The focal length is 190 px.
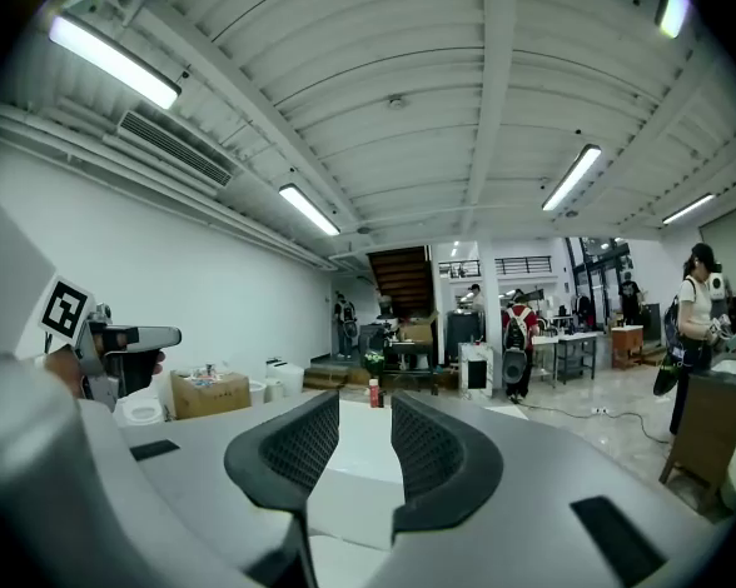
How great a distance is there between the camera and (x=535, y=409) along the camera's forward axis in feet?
5.426

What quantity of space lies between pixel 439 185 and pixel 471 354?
90.57 inches

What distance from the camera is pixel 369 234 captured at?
320.0 centimetres

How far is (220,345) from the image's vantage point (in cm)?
209.4

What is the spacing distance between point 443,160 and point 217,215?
102.95 inches

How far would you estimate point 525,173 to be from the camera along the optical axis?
165.2 cm

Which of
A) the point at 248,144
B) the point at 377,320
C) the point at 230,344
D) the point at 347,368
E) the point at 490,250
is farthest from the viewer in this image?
the point at 377,320

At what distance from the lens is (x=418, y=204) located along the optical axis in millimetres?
2559

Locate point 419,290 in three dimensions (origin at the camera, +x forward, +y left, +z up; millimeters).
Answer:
(4559, -1271, 78)

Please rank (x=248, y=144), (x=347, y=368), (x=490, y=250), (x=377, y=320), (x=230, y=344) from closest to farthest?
(x=248, y=144), (x=230, y=344), (x=490, y=250), (x=347, y=368), (x=377, y=320)

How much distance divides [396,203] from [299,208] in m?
1.336

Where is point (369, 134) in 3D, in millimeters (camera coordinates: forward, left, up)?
(1430, -12, 1442)

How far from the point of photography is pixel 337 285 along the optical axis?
5.009m

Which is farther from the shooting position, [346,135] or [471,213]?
[471,213]

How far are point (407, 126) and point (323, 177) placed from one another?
0.949 meters

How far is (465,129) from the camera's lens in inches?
50.61

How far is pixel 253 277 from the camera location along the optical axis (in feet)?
8.907

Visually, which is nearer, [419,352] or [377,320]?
[419,352]

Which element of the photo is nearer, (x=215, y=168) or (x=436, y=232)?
(x=215, y=168)

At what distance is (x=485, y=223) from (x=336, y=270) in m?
3.553

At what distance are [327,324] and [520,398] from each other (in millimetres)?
4118

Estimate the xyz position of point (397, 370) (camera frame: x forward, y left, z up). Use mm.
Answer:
(2918, -473, -1244)

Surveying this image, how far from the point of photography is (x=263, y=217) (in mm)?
2626
